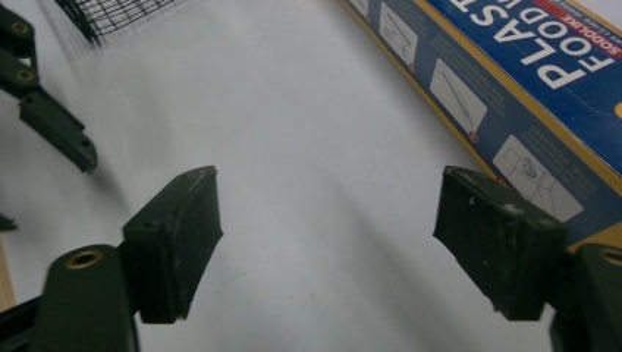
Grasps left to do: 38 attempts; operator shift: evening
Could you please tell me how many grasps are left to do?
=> There are 38 grasp attempts left to do.
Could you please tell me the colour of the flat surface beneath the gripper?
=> The surface is white.
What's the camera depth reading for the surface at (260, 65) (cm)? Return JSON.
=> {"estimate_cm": 21.8}
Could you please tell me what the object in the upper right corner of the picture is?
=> It is a box of plastic food wrap.
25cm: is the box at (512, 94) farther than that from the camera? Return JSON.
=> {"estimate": false}
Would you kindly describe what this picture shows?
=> Black gripper fingers are held over a white surface, with a blue and yellow box of plastic food wrap on the right and part of a black wire mesh object at the top left.
